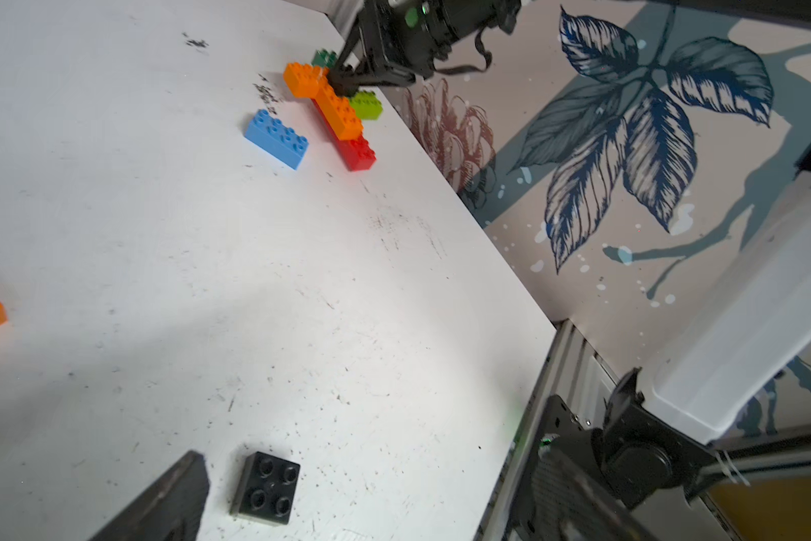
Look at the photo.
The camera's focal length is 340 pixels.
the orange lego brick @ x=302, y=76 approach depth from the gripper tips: 41.6 cm
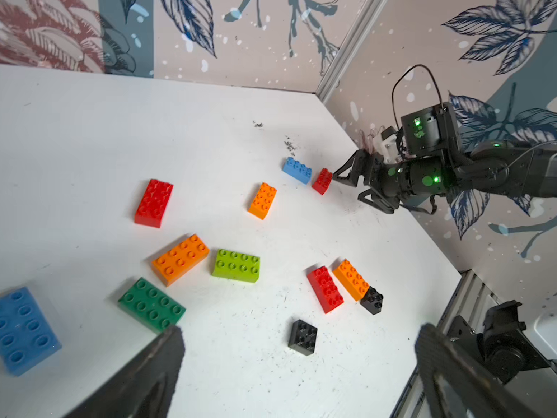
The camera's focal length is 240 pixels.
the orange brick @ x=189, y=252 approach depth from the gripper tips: 19.2 cm
